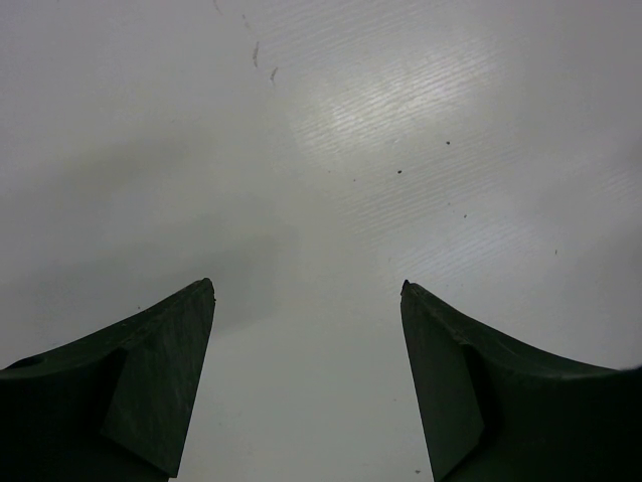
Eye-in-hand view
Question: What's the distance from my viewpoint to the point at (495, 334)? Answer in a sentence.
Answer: That's 9.3 cm.

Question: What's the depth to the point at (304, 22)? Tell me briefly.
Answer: Maybe 26.9 cm.

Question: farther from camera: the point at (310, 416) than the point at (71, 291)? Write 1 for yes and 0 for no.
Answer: 1

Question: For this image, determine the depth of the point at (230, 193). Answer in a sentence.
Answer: That's 28.8 cm.

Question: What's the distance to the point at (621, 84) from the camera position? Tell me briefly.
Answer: 32.0 cm.

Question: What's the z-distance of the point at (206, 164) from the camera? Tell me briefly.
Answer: Approximately 28.0 cm.

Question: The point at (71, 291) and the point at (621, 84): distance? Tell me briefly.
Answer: 46.0 cm

